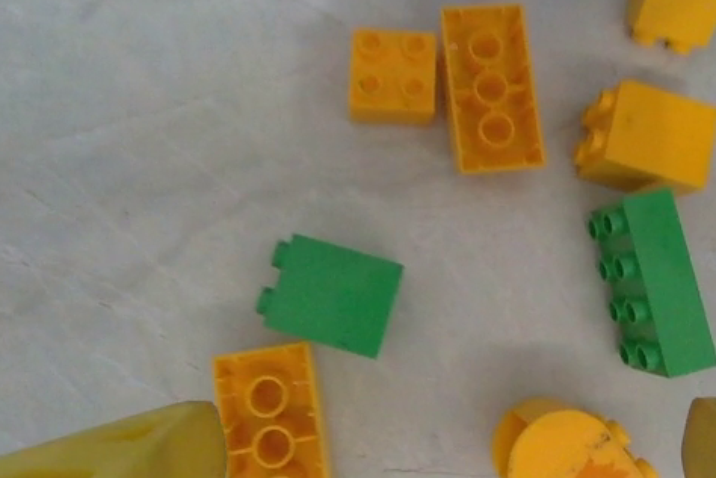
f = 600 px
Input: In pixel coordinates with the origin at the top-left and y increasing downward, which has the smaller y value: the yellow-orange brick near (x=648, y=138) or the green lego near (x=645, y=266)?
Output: the yellow-orange brick
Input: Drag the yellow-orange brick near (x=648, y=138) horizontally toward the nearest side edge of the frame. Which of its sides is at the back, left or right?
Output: left
